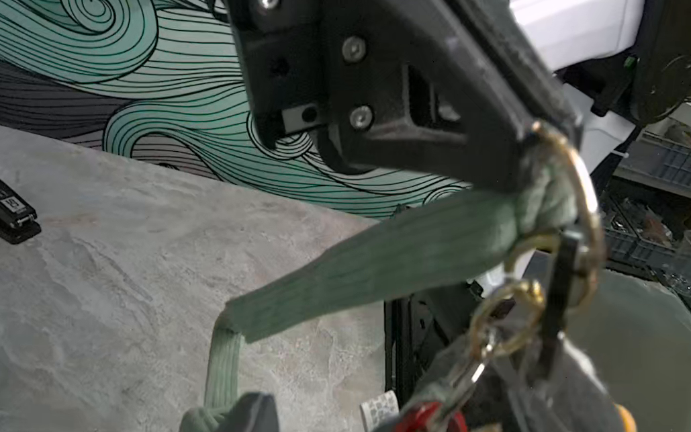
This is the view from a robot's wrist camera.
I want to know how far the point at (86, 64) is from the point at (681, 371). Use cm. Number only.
99.3
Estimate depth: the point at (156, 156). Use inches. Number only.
31.1
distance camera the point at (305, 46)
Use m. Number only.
0.147
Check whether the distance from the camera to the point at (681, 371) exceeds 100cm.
Nope.
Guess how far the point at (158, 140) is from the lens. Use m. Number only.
0.774
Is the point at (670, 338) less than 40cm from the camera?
Nope.
